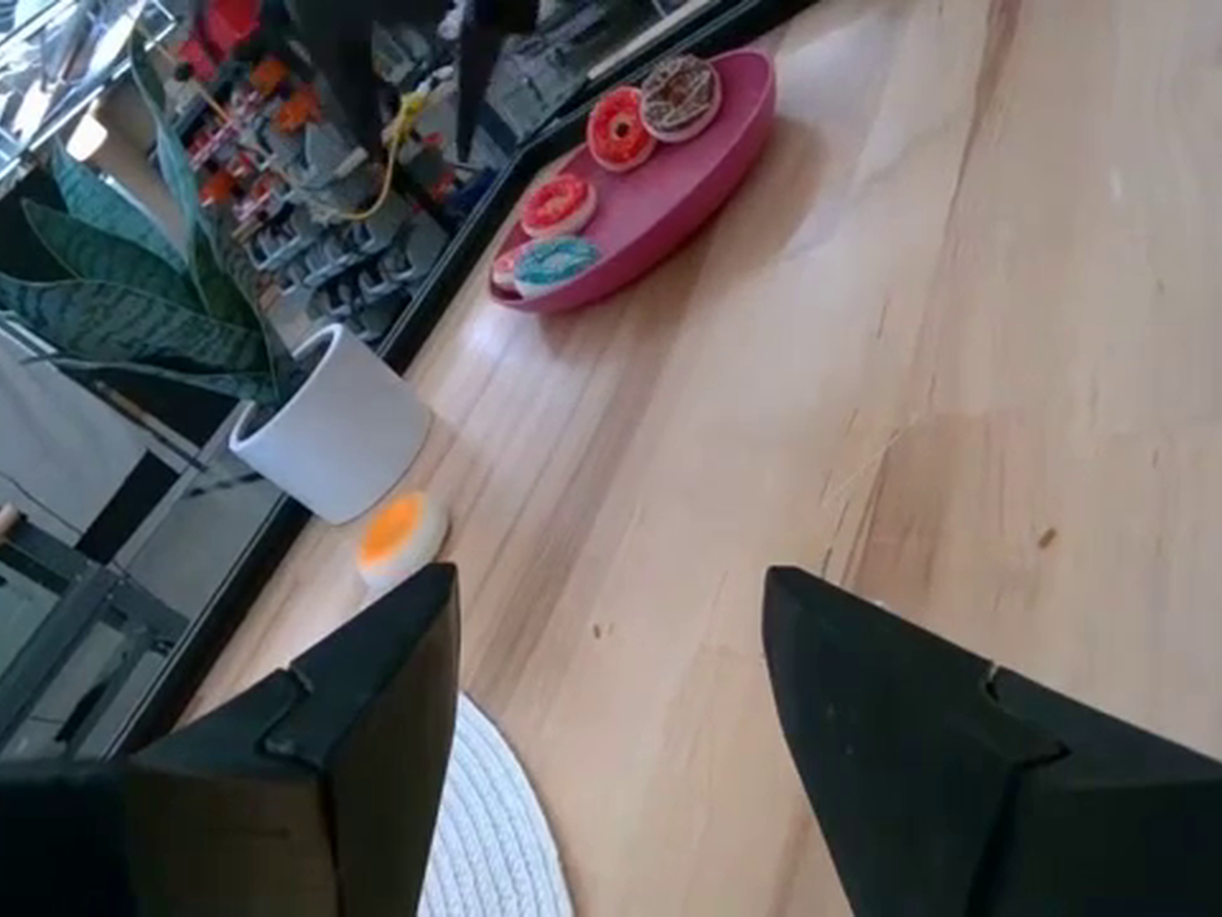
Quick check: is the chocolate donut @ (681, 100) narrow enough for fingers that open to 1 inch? Nope
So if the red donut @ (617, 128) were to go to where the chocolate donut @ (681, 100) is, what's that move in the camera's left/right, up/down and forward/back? Right by 1.3 inches, up by 0.0 inches, back by 1.5 inches
